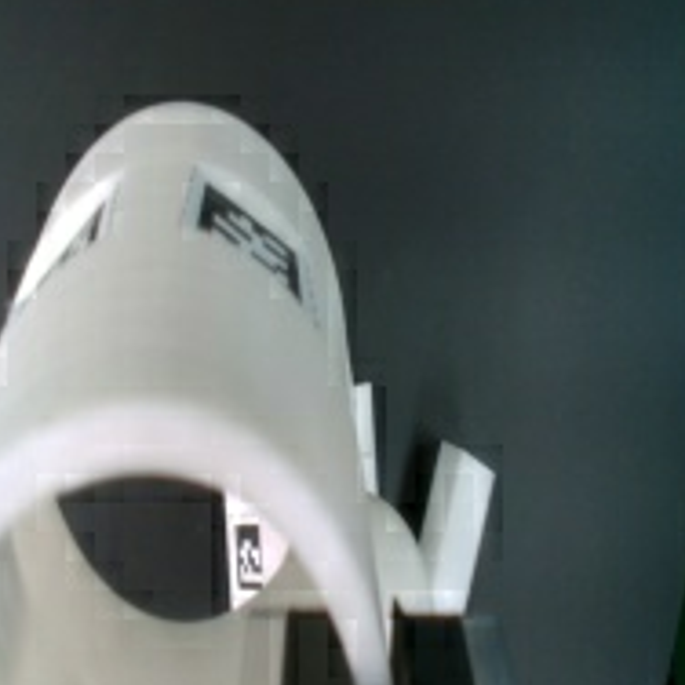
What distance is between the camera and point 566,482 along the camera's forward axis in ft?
1.208

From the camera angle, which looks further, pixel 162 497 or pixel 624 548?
pixel 624 548

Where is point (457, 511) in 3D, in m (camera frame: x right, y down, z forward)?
(0.063, 0.053, 0.319)

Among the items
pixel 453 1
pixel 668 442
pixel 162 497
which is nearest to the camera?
pixel 162 497

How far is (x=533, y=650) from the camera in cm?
36.4

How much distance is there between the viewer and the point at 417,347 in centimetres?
34.6

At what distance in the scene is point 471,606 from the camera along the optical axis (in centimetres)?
35.5

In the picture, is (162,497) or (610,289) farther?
(610,289)

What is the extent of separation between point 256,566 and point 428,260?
142 mm

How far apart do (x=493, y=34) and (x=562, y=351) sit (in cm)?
11.9

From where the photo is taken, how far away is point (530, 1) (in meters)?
0.360

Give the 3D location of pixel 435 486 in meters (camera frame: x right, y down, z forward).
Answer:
(0.055, 0.048, 0.343)

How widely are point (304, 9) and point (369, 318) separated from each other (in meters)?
0.107

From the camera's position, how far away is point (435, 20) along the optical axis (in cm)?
34.7

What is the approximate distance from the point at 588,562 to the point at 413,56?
21.2cm

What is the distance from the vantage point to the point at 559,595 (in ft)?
1.206

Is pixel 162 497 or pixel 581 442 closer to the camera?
pixel 162 497

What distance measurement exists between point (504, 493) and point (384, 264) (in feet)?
0.364

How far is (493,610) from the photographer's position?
35.8cm

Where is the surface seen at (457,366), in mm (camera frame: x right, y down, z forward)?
(70, 8, 352)

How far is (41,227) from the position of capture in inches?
11.85

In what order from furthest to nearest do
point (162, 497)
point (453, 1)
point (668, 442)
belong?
point (668, 442)
point (453, 1)
point (162, 497)

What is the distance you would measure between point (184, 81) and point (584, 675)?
1.049 ft
